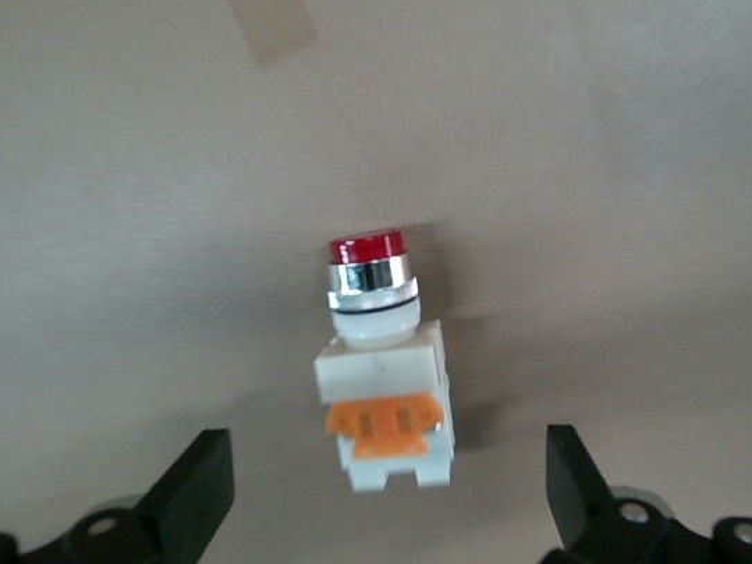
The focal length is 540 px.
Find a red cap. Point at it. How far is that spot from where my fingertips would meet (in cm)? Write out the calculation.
Where the fingertips would meet: pixel (392, 439), depth: about 16.4 cm
Red cap: pixel (368, 247), depth: about 16.3 cm
Forward = object depth - fingertip depth = 16.3 - 16.4 = -0.1 cm
Right of the fingertips: about -0.7 cm
Down from the fingertips: about -5.9 cm
Total distance = sqrt(forward^2 + right^2 + down^2) = sqrt((-0.1)^2 + (-0.7)^2 + (-5.9)^2) = 5.9 cm
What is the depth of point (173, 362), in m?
0.195
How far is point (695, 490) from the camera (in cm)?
18.5
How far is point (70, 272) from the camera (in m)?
0.193
